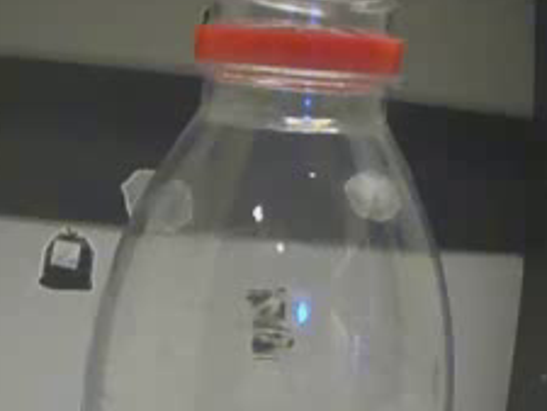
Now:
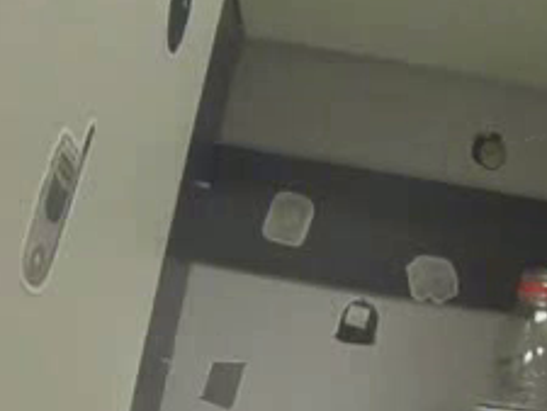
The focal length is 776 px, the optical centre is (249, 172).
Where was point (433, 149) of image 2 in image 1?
[152, 32]
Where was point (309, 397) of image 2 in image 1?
[18, 362]
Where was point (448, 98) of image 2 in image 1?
out of view
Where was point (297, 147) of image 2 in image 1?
out of view
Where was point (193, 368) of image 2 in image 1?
out of view
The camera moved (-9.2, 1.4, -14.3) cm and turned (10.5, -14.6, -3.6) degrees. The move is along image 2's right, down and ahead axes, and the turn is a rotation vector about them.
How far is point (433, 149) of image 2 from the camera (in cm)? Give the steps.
Match in image 1: (152, 32)
Lens distortion: too large to triangulate
Estimated depth ≈ 67.4 cm
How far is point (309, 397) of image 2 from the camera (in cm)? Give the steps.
Match in image 1: (18, 362)
Lens distortion: too large to triangulate
Estimated depth ≈ 63.0 cm
